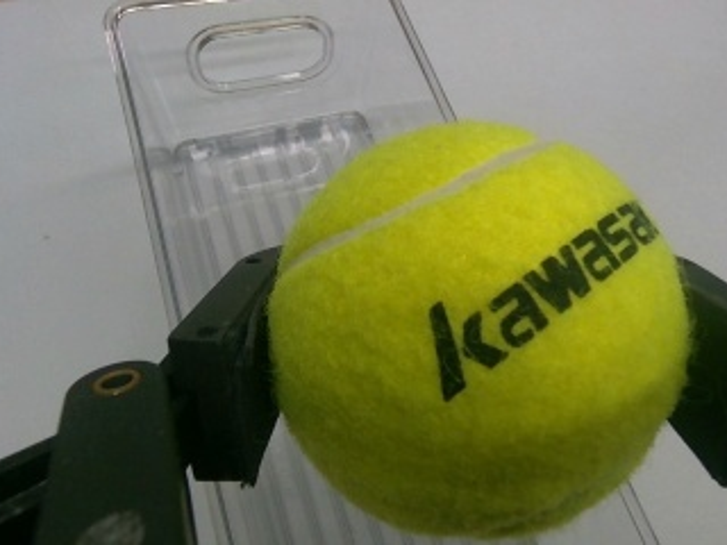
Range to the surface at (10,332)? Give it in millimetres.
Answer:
203 millimetres
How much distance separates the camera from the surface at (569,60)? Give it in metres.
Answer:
0.287 metres
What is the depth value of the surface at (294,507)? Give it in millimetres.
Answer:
189 millimetres
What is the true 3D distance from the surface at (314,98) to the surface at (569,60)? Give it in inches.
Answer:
6.2 inches
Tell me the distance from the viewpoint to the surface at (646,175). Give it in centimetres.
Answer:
26.0 centimetres
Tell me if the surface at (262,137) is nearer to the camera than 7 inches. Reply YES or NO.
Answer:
NO
